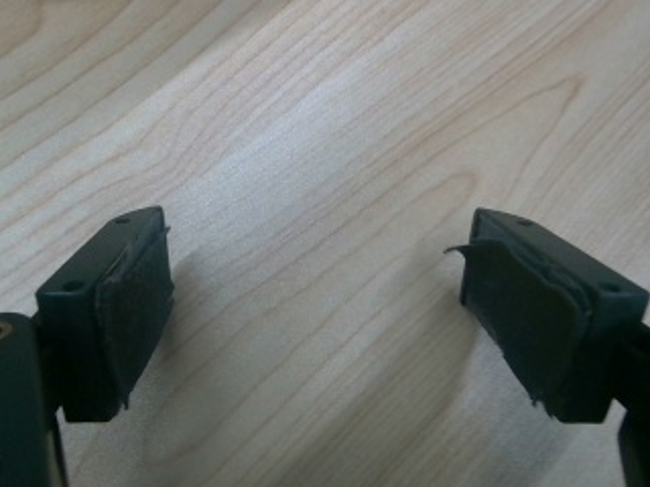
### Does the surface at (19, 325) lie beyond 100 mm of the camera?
no

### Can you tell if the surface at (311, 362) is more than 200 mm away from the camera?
no

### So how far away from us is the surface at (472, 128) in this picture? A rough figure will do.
127 mm

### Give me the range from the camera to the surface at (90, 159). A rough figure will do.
112 mm

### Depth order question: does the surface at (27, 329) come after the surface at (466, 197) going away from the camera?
no

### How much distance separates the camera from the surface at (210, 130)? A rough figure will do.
119 mm

